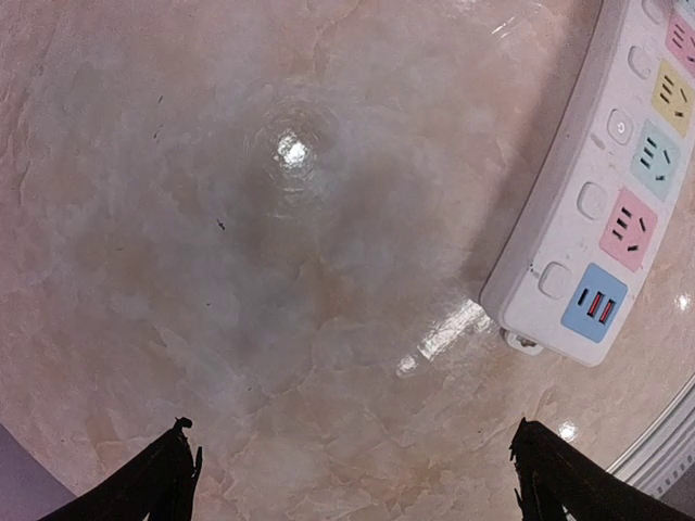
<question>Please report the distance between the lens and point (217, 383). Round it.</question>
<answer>approx. 20 centimetres</answer>
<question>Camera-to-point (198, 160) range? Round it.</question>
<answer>approx. 17 centimetres</answer>
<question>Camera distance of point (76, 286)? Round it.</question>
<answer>approx. 18 centimetres</answer>
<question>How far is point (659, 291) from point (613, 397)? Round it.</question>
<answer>approx. 8 centimetres</answer>
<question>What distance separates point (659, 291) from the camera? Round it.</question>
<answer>approx. 20 centimetres</answer>
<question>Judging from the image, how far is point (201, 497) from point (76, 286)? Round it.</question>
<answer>approx. 16 centimetres</answer>
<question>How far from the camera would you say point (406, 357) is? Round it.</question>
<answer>approx. 20 centimetres</answer>
